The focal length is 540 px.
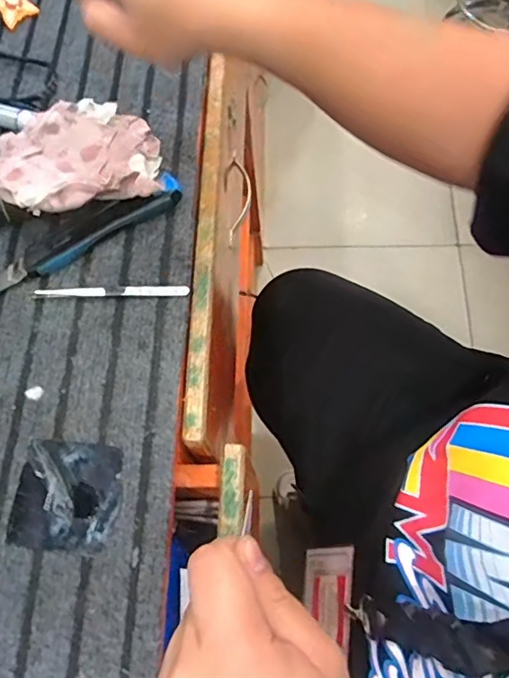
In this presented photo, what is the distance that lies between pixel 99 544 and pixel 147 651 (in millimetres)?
78

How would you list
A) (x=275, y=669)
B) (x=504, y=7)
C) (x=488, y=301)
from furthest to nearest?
(x=504, y=7) → (x=488, y=301) → (x=275, y=669)

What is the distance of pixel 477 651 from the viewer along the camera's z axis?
0.942 feet

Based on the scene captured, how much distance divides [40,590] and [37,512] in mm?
53

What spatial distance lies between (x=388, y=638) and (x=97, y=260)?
1.234 feet

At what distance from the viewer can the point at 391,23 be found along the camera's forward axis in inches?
14.76

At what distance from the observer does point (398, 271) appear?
1.36 meters

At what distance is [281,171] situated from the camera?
4.546 ft

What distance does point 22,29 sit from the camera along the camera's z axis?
0.61m

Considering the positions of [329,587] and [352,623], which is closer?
[352,623]

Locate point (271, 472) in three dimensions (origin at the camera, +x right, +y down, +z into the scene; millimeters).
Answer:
(35, 284, 1151)

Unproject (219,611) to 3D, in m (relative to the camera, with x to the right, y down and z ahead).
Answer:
(-0.015, 0.117, 0.233)

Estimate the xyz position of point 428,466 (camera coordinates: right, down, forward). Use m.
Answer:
(0.121, 0.089, 0.377)

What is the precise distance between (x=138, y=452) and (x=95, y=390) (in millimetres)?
64

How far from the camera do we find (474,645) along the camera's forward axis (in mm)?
288

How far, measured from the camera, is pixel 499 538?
29.4cm

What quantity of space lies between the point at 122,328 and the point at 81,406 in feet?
0.24

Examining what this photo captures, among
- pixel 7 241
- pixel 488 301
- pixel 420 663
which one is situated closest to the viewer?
pixel 420 663

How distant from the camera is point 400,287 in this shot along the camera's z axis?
4.503 ft

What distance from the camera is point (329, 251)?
1377 millimetres

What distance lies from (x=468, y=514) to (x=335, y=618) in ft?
0.56

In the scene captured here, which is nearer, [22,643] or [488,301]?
[22,643]

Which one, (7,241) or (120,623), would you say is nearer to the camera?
(120,623)
